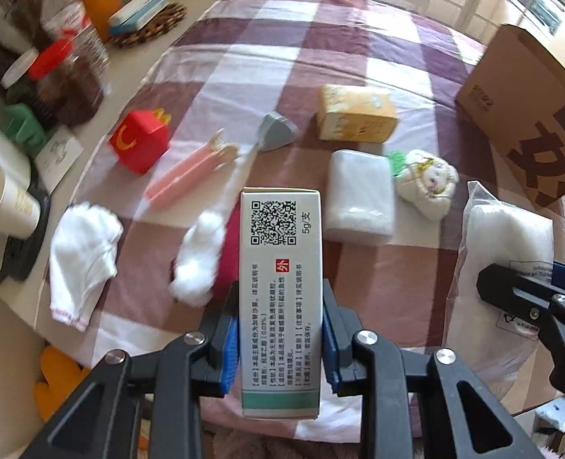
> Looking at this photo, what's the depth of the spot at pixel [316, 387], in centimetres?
About 8.5 cm from the camera.
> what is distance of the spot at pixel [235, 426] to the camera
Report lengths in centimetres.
I'd estimate 18.7 cm.
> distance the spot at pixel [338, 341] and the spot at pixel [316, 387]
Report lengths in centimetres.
2.4 cm or so.
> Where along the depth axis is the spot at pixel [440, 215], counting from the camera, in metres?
That's 0.232 m.
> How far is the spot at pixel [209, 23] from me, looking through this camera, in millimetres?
Depth: 367 mm.
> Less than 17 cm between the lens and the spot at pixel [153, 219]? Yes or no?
No.
